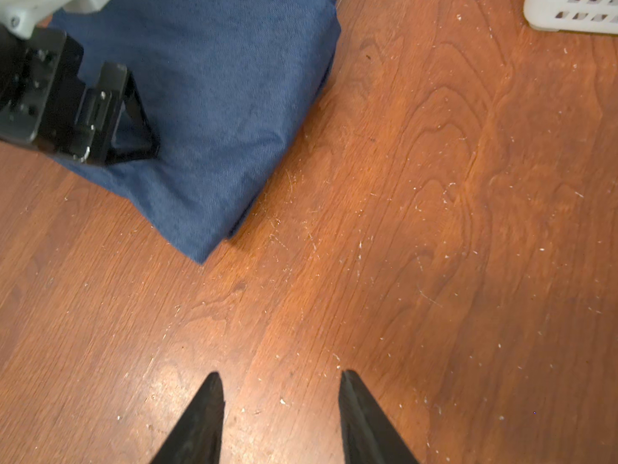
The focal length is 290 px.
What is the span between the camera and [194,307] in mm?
213

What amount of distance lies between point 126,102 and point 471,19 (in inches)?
10.93

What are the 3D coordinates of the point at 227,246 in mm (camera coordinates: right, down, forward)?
(-66, 10, 223)

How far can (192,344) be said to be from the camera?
207mm

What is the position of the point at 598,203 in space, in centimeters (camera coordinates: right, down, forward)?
(18.2, -1.7, 20.0)

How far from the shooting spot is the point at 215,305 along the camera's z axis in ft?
0.70

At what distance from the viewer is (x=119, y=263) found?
0.758 ft

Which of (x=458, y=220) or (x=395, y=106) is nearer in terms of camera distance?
(x=458, y=220)

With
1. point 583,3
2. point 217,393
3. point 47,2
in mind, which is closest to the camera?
point 217,393

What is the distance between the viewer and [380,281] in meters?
0.20

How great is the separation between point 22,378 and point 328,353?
0.825ft

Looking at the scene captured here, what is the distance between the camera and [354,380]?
90 millimetres

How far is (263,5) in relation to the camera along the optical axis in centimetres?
22.8

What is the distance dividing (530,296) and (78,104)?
0.982ft

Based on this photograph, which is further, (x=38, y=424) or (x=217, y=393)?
(x=38, y=424)

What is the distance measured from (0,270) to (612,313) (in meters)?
0.47

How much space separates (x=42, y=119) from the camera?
5.55 inches

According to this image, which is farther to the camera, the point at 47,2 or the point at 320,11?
the point at 320,11

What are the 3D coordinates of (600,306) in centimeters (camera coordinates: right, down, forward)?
(16.9, 4.1, 18.6)

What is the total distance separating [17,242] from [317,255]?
0.950 feet

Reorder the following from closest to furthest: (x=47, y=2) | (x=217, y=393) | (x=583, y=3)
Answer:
(x=217, y=393) < (x=47, y=2) < (x=583, y=3)

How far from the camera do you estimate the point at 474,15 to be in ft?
0.81

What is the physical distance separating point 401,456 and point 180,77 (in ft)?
0.88
